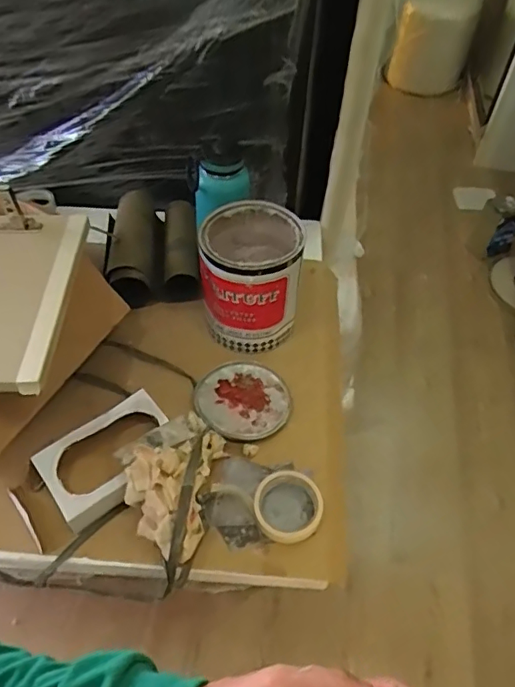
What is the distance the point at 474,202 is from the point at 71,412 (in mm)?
2172

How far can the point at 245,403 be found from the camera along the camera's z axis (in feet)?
2.808

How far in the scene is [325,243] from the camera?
1.247m

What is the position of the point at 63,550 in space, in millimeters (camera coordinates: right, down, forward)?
(-259, 276, 711)

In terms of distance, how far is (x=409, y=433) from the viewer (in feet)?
5.443

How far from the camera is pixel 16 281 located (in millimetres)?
763

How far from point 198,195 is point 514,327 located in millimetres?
1624

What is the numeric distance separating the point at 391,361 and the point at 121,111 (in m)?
1.211

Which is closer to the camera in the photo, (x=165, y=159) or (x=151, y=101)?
(x=151, y=101)

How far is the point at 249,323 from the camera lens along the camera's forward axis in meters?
0.869

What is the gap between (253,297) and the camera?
2.701ft

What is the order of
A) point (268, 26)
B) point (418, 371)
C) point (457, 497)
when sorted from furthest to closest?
point (418, 371) > point (457, 497) > point (268, 26)

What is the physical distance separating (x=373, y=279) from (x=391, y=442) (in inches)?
30.08

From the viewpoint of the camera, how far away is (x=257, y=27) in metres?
0.868

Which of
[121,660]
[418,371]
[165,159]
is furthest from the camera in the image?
[418,371]

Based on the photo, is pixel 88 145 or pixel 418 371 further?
pixel 418 371

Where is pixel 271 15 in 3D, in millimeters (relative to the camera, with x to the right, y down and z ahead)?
(23, -521, 849)

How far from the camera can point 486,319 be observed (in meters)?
2.061

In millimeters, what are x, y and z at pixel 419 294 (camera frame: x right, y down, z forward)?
(644, -195, 2128)

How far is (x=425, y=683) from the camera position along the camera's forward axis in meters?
1.264

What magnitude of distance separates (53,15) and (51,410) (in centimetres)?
65.9

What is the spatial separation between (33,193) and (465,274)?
1720 mm

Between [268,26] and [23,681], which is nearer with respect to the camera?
[23,681]
